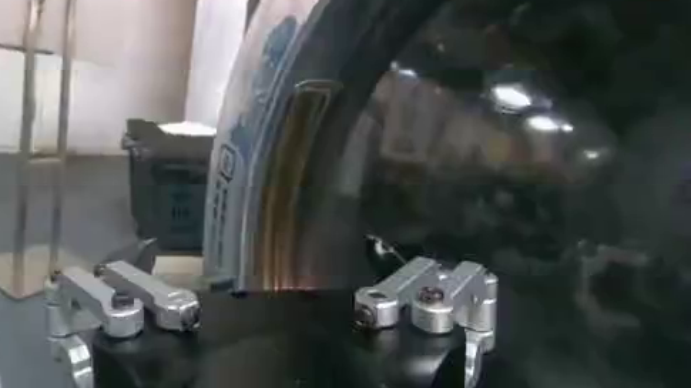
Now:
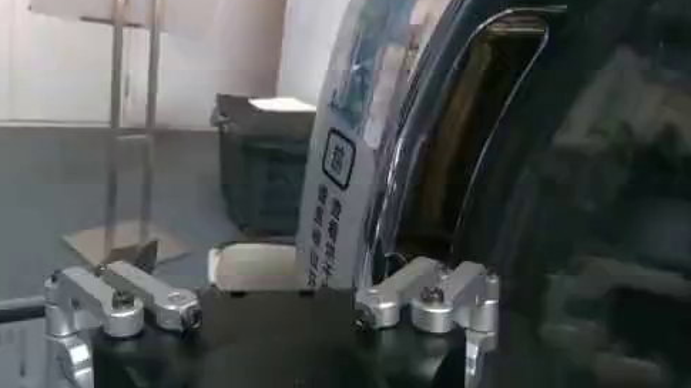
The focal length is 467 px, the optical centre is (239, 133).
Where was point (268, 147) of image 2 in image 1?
[176, 169]
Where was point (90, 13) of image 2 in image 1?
[1, 40]
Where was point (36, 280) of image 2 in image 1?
out of view
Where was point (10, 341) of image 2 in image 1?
out of view
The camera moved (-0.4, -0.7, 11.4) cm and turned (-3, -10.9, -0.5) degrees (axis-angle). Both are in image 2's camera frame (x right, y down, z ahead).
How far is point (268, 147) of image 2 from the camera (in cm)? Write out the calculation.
Same point in image 1: (176, 169)
Lens distortion: small
Without the rotation = (176, 169) rotated by (3, 10.9, 0.5) degrees = (265, 144)
Disparity in x = 265 − 268 = -3 px, too small to triangulate
Depth ≈ 144.1 cm
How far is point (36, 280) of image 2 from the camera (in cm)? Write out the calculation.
Same point in image 1: out of view, so can't triangulate
Depth ≈ 117.3 cm
